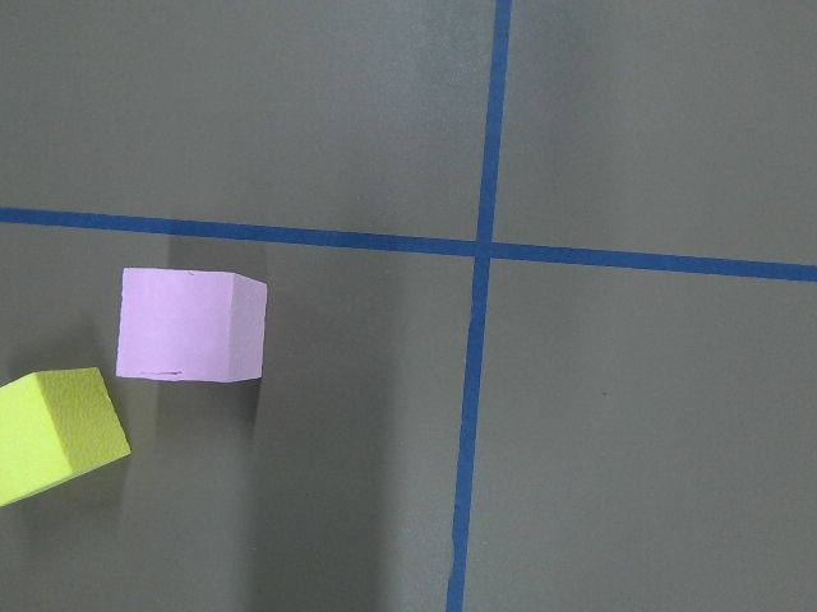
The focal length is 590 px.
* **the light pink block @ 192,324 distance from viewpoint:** 12.6in
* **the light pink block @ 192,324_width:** 3.2in
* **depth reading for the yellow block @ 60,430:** 12.8in
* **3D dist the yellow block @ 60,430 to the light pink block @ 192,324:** 3.8in
